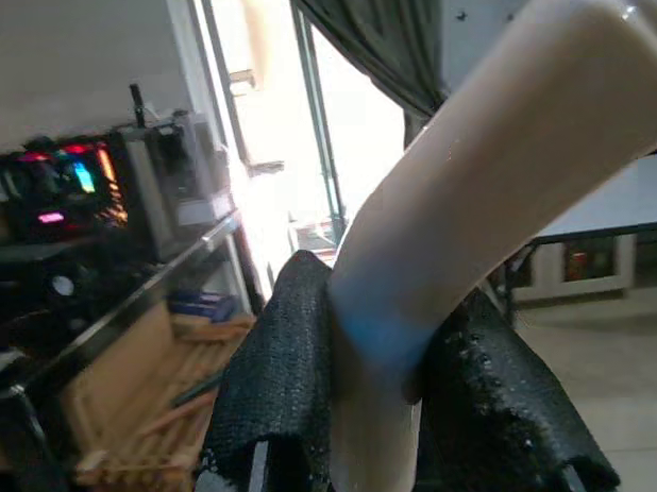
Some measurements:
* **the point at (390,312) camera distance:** 68 mm.
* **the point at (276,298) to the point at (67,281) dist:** 1204 mm.
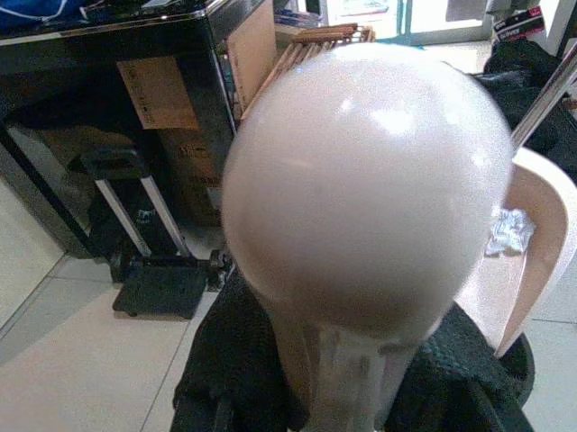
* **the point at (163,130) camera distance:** 948 mm.
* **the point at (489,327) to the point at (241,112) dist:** 610 mm.
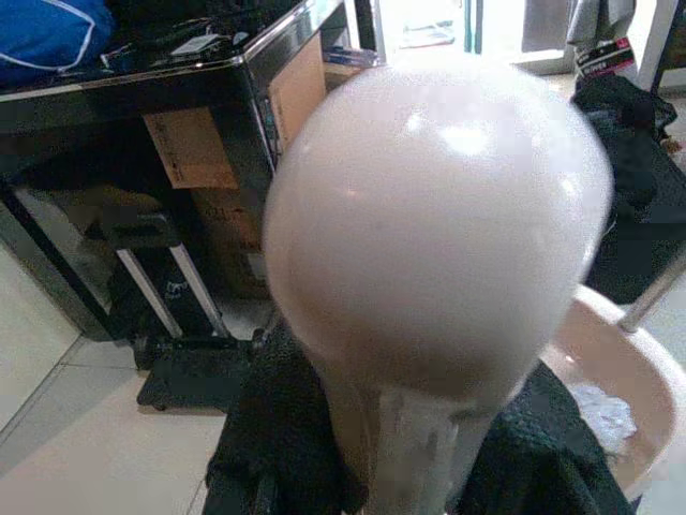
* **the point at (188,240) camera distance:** 973 mm.
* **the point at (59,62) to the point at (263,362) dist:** 893 mm.
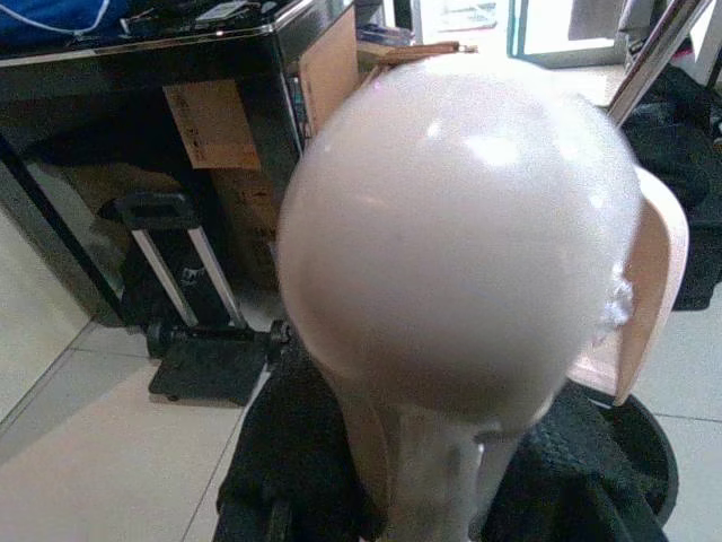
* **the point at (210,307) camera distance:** 1009 mm.
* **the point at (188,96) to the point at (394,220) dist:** 854 mm.
